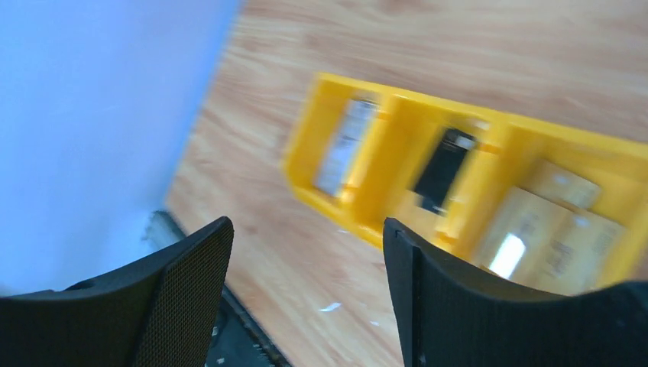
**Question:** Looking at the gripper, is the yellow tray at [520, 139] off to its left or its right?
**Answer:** right

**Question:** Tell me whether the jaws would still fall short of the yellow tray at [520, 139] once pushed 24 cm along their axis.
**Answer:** No

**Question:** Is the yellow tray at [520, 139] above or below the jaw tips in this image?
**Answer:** Above

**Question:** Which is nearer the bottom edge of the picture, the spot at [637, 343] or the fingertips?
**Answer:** The spot at [637, 343]

